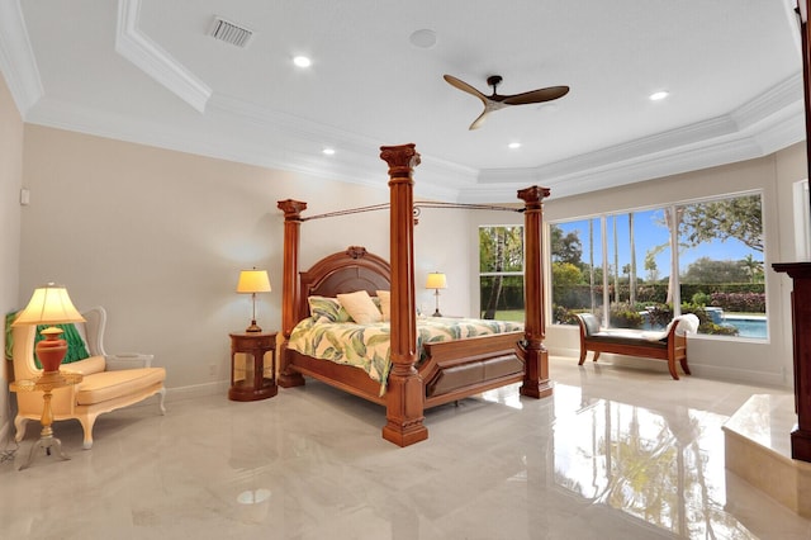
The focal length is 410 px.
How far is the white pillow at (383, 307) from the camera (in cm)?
524.2
